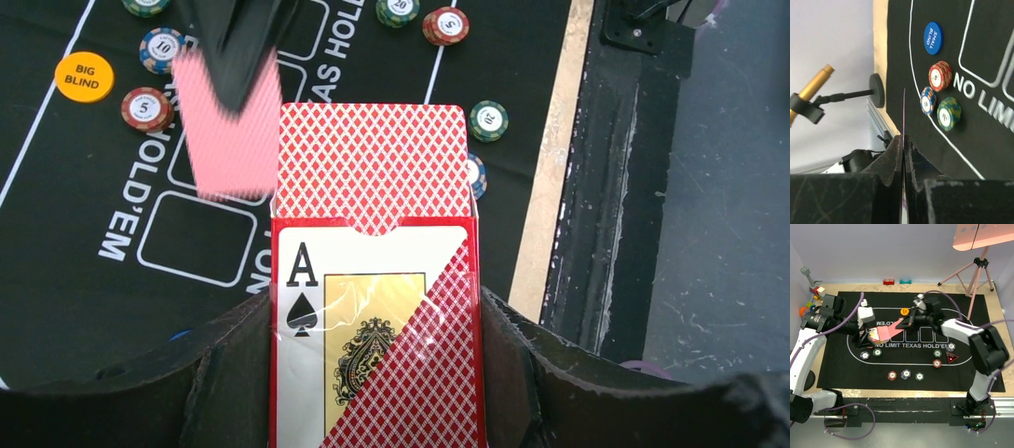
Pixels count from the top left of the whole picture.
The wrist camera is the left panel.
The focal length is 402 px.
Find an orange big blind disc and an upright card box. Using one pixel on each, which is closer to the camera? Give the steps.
Orange big blind disc: at (84, 76), depth ≈ 37.5 cm
Upright card box: at (372, 346), depth ≈ 11.6 cm
Depths: 11.6 < 37.5
Closer to the camera: upright card box
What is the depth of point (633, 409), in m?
0.045
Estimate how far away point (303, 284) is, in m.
0.119
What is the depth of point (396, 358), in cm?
11.6
